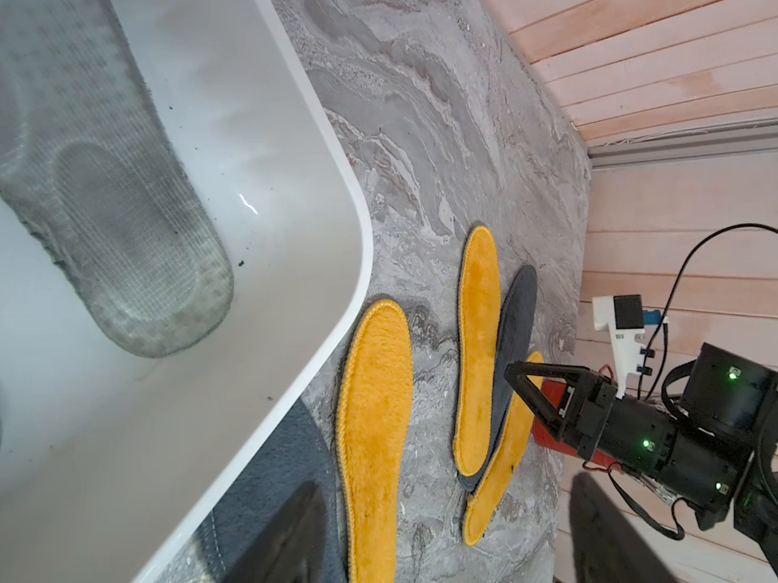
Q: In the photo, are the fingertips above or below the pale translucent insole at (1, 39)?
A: below
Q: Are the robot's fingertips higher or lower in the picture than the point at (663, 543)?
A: higher
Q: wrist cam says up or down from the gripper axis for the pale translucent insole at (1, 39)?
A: up
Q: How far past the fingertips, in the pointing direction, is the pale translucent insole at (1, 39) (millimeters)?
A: 106 mm
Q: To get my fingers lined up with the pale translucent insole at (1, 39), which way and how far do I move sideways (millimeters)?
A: left by 164 mm
